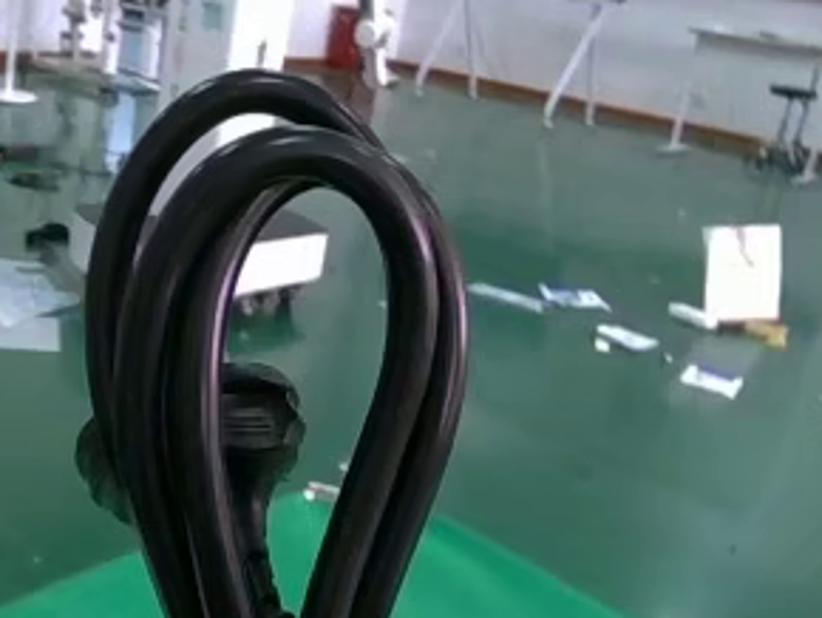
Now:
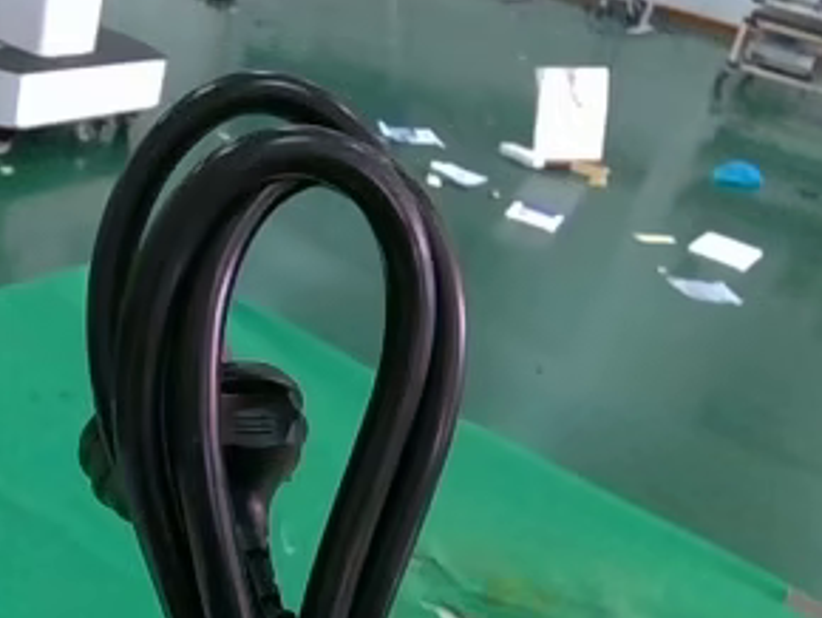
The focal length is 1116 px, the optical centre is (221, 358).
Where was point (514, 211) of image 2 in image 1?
[689, 375]
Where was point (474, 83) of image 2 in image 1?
[632, 239]
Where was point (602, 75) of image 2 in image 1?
[774, 232]
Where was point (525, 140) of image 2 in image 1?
[695, 300]
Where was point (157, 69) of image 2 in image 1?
[318, 243]
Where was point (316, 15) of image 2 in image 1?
[467, 178]
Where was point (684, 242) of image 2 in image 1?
out of view
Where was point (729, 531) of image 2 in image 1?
out of view
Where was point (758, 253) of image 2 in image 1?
out of view
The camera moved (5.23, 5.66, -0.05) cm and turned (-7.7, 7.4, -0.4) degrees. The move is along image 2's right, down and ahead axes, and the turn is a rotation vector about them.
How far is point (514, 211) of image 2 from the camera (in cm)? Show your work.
In image 1: (689, 375)
Lens distortion: small
Without the rotation = (689, 375) rotated by (7.7, -7.4, 0.4) degrees = (530, 229)
Parallax in y = 229 − 211 = 18 px
Pixels from centre = 229 − 358 = -129 px
Depth = (focal length × move down − pixels from centre × move ahead) / parallax = (1116 × 5.66 − (-129) × (-0.05)) / 18 = (6316.56 − 6.45) / 18 = 6310.11 / 18 = 350.6 cm
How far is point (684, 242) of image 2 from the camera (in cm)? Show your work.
In image 1: out of view, so can't triangulate
Depth by eye ≈ 358.3 cm
